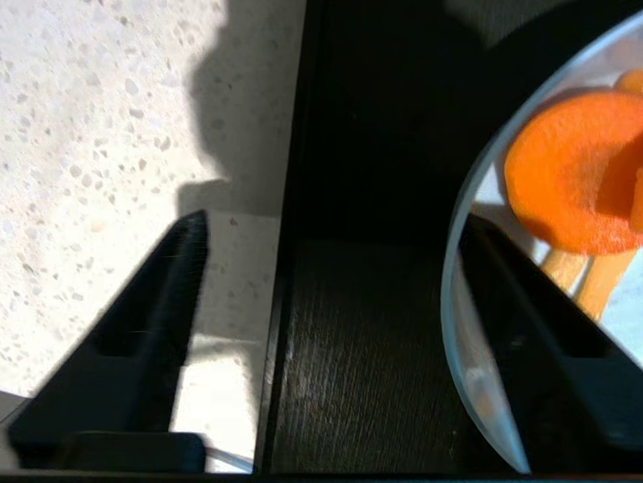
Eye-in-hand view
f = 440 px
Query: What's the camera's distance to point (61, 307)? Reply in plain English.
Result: The camera sees point (61, 307) at a depth of 170mm.
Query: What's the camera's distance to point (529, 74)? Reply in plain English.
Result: The camera sees point (529, 74) at a depth of 136mm.
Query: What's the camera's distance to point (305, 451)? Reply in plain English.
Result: The camera sees point (305, 451) at a depth of 174mm.
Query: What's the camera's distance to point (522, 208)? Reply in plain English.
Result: The camera sees point (522, 208) at a depth of 121mm.
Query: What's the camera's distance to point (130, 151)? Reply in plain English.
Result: The camera sees point (130, 151) at a depth of 153mm.
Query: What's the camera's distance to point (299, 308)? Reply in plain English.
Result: The camera sees point (299, 308) at a depth of 159mm.
